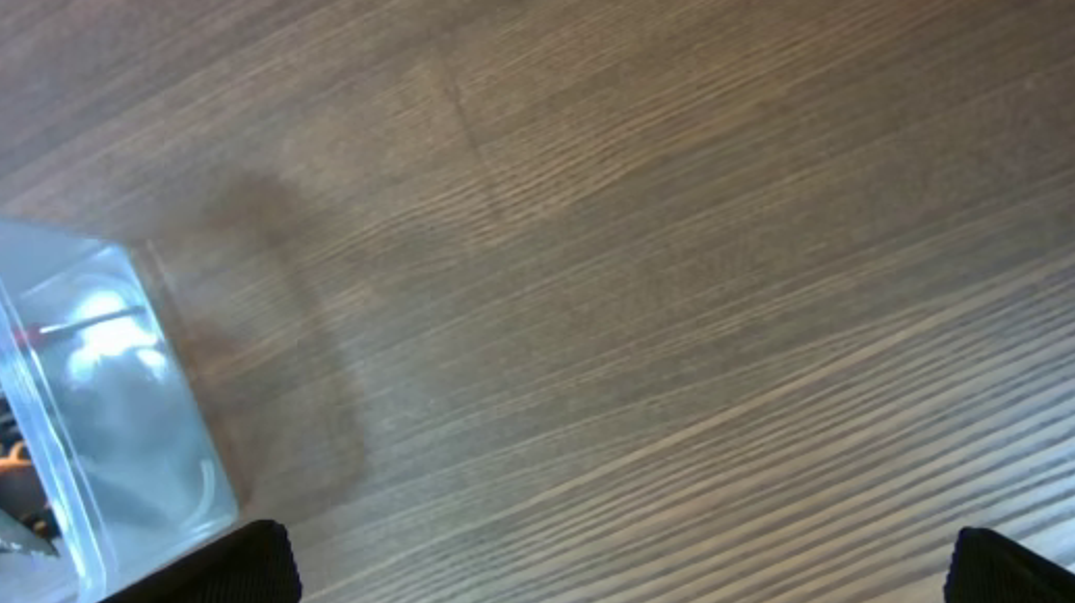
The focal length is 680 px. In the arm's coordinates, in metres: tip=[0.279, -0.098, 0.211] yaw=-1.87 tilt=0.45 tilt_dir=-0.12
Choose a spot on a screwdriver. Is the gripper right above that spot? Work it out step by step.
Screwdriver: at (32, 335)
Spot straight below the gripper: (666, 392)
Error right in the image ≈ -0.246 m
Error up in the image ≈ 0.027 m
Image right, in the arm's axes = (cos(yaw), sin(yaw)) = (cos(-1.87), sin(-1.87)) = (-0.295, -0.956)
Image up, in the arm's axes = (-sin(yaw), cos(yaw)) = (0.956, -0.295)
Move = error right × image right + error up × image up = -0.246 × (-0.295, -0.956) + 0.027 × (0.956, -0.295) = (0.098, 0.227) m
New position = tip + move = (0.279, -0.098) + (0.098, 0.227) = (0.377, 0.129) m
Length of the move = √(0.098² + 0.227²) = 0.247 m
Lined up (within 0.02 m)? 0.247 ≥ 0.02, so no
